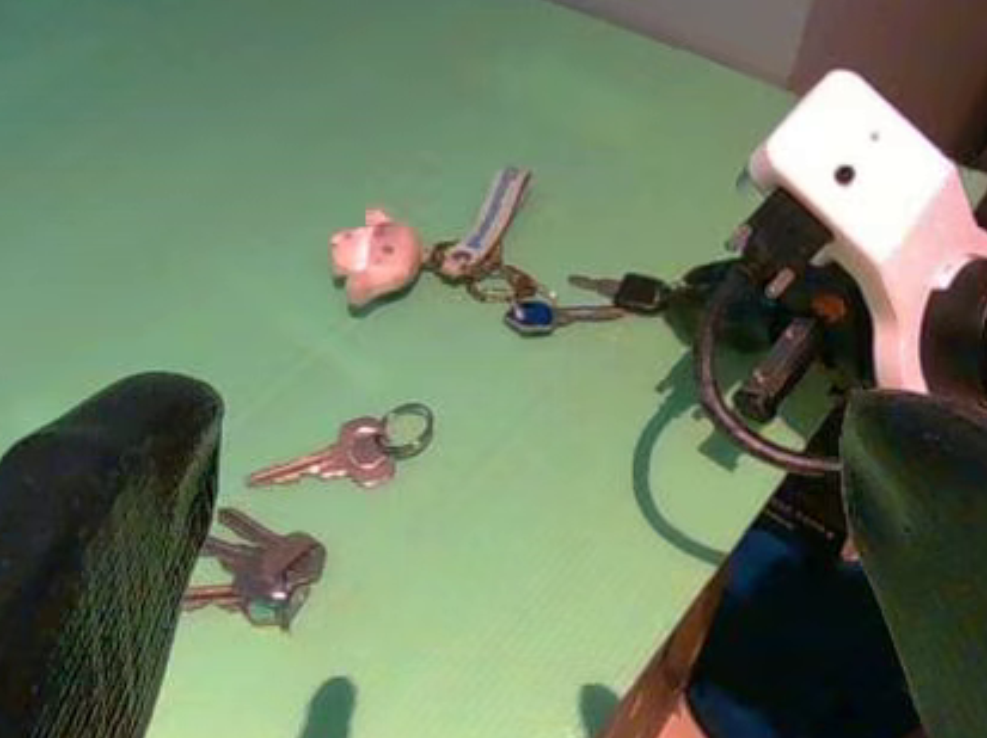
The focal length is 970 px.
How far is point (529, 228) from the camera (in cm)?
42.9
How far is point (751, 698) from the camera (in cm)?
78.6
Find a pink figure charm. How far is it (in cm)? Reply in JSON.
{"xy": [381, 256], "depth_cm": 38.8}
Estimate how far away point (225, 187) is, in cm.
45.0
